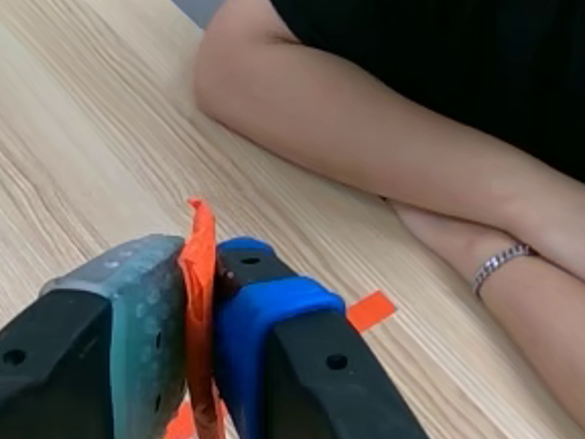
What's the range from the camera to the point at (297,64)? Answer in cm. Leave out the unit.
Answer:
57.3
Camera-to-point at (456,27) range? Answer in cm. Leave out the unit.
Answer:
54.9
does the point at (92,135) sit further than 100cm away from the lens
(Y/N)
Answer:
N.
Is the point at (9,358) or is the point at (321,242) the farther one from the camera?
Answer:
point at (321,242)
Quick check: how far is the point at (470,230) from the point at (456,27)? Answer in cm. Leave out the unit.
Answer:
14.0
Distance from the point at (9,358) to the point at (92,135)? Answer in cm. Leave out the unit.
Answer:
54.4
How far from the camera would you say the point at (391,198) is? Answer in cm. Leave out the unit.
Answer:
58.5
Estimate depth: the point at (470,230). Answer in cm. Leave out the unit.
Answer:
56.6
